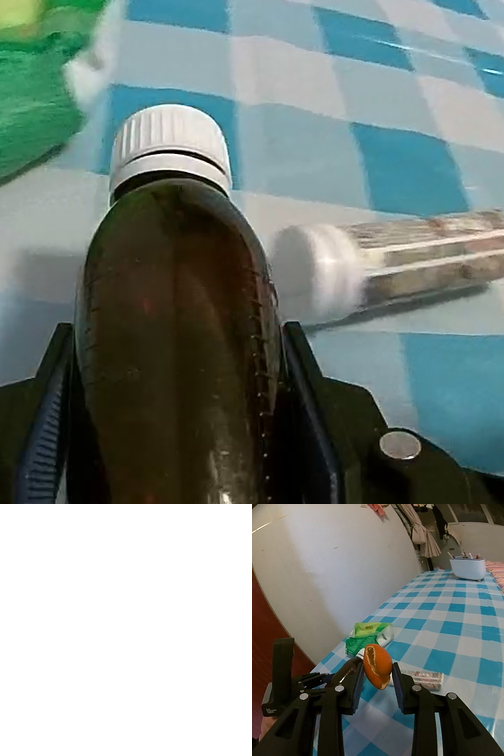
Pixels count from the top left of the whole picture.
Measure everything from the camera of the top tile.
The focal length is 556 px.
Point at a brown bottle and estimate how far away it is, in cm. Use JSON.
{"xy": [182, 408], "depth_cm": 8.0}
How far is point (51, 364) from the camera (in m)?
0.095
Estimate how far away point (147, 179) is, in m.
0.120
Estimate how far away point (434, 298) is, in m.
0.195
